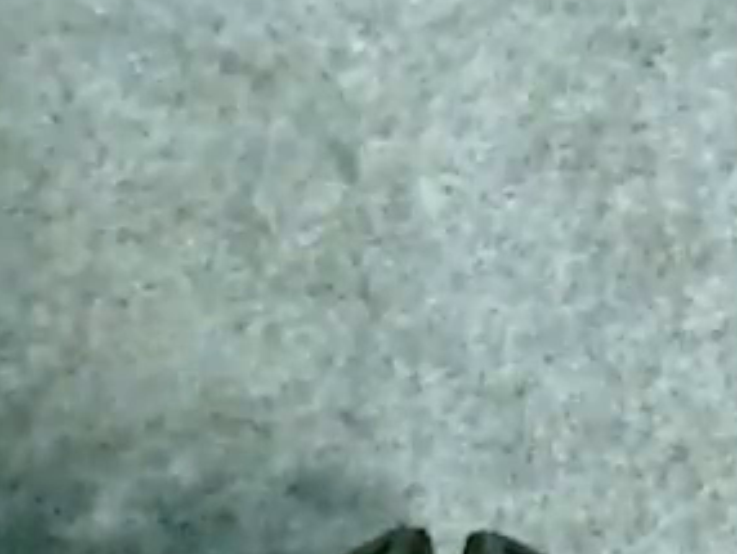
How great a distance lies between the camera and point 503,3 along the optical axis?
14.4cm

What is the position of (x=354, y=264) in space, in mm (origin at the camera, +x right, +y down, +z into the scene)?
(-2, -2, 139)

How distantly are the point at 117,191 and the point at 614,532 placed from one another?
7.1cm

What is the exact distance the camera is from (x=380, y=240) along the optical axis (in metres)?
0.14

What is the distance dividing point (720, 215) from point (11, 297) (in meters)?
0.08

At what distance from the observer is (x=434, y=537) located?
0.436 feet

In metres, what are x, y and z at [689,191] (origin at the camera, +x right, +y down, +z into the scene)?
(0.039, -0.010, 0.138)

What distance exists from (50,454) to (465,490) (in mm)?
47

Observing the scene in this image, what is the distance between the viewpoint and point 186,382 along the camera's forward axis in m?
0.14

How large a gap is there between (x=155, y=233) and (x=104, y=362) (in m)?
0.02

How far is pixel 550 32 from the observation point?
0.14 m

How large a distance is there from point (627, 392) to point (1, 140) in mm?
79

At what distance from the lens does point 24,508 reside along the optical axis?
0.14 m

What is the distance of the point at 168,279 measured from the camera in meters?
0.14

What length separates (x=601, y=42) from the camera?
5.60 inches

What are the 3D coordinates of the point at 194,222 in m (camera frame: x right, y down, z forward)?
(-0.020, -0.006, 0.141)

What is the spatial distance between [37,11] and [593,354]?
7.8 centimetres

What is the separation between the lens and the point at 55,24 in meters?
0.15
